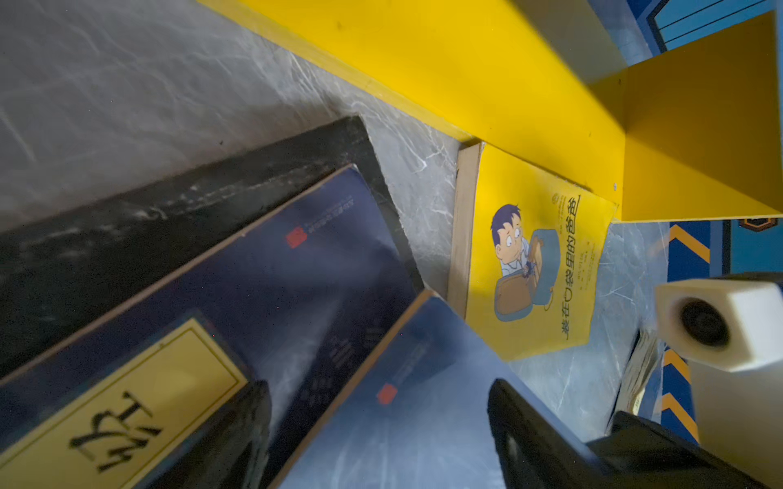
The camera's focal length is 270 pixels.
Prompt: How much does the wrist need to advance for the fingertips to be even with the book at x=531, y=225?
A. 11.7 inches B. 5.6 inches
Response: B

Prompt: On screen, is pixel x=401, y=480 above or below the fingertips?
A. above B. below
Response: B

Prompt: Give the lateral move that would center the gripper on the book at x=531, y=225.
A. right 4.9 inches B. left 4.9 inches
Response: A

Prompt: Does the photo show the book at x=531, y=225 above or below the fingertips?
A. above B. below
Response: A

